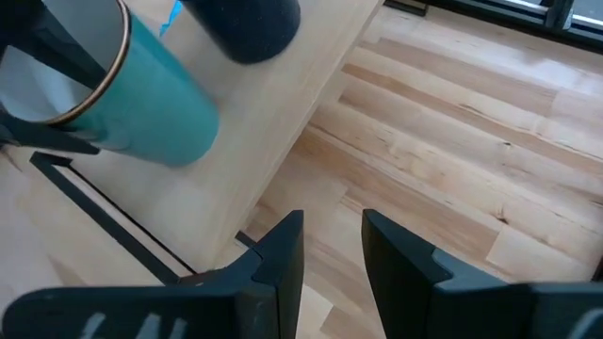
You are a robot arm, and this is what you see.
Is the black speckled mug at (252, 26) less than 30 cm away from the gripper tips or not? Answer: Yes
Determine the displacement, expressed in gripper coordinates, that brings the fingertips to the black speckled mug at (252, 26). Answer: Left by 5.5 cm / up by 7.7 cm / forward by 16.9 cm
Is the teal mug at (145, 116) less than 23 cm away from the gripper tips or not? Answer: Yes
